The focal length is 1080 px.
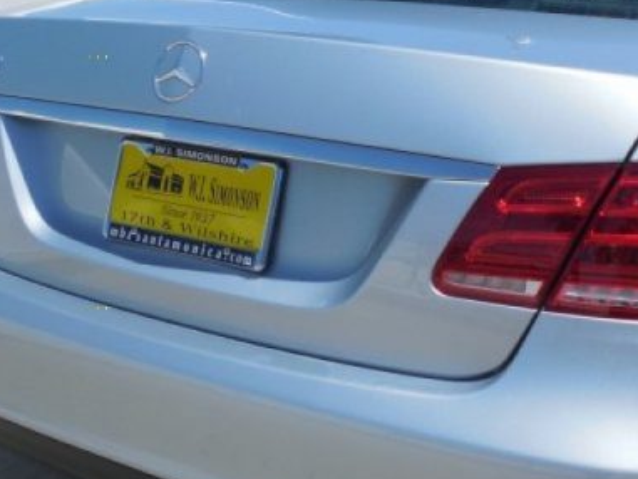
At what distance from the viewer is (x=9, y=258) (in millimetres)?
2098

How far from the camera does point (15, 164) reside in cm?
208

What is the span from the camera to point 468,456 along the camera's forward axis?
1556 mm

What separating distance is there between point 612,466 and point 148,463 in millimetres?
824

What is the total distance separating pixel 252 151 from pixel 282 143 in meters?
0.06

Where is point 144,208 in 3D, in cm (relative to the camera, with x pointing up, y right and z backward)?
(5, -30, -191)

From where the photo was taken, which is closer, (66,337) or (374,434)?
(374,434)

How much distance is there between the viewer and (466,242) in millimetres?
1568

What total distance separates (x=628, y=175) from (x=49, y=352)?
1.07 metres

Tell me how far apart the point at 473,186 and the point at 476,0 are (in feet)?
2.36

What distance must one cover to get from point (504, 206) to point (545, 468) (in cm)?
38

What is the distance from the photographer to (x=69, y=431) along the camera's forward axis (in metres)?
2.01

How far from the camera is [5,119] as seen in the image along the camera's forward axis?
2099 millimetres

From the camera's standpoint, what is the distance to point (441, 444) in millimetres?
1571

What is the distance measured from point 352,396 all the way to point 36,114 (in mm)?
829

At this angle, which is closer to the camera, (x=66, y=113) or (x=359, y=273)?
(x=359, y=273)

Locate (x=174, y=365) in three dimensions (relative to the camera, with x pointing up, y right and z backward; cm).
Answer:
(-21, -24, -182)

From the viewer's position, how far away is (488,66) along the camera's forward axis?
5.25ft

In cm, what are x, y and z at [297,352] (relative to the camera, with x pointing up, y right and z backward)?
(-18, -3, -173)

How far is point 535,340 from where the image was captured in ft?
5.05

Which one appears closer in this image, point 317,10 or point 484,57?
point 484,57
